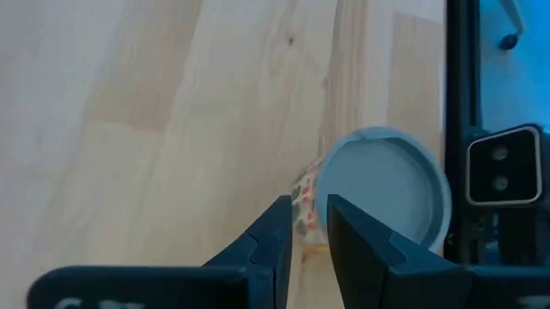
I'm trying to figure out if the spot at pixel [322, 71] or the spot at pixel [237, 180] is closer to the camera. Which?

The spot at pixel [237, 180].

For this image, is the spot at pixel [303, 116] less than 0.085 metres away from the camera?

No.

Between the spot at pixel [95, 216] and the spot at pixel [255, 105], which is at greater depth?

The spot at pixel [255, 105].

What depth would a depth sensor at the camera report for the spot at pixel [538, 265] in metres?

0.150 metres.

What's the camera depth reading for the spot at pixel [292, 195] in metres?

0.178 metres.

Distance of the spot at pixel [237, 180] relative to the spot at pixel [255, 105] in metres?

0.051 metres.

